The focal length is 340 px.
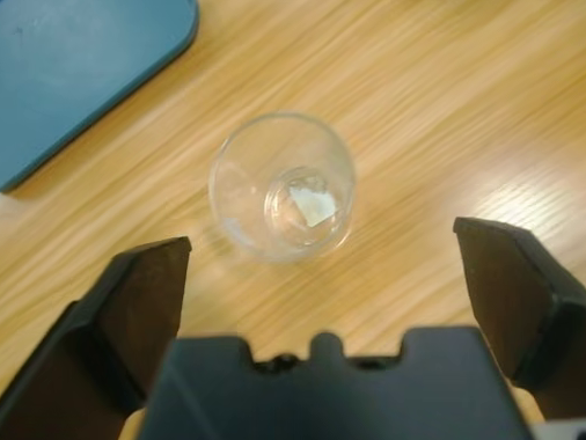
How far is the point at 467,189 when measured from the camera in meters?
0.230

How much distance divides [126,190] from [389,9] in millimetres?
235

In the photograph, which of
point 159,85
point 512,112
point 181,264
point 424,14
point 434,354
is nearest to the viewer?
point 434,354

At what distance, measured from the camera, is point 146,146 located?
0.928 feet

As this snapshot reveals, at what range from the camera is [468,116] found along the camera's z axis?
0.236 metres

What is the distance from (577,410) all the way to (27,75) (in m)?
0.404

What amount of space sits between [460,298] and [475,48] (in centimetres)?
17.1

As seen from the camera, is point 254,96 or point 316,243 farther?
point 254,96

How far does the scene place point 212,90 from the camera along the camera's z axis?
0.909 feet

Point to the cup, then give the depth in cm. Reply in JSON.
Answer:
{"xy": [283, 185], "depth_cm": 25.7}

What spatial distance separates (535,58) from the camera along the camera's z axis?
0.762ft

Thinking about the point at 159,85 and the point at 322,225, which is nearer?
the point at 322,225

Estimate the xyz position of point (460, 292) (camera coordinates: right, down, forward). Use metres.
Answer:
(0.113, 0.048, 0.221)

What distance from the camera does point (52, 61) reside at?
307 millimetres

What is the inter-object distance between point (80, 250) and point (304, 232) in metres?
0.180

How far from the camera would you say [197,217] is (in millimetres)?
267

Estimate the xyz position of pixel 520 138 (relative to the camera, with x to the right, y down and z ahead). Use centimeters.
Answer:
(15.2, -5.5, 22.7)

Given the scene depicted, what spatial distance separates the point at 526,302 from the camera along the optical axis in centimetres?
7.6
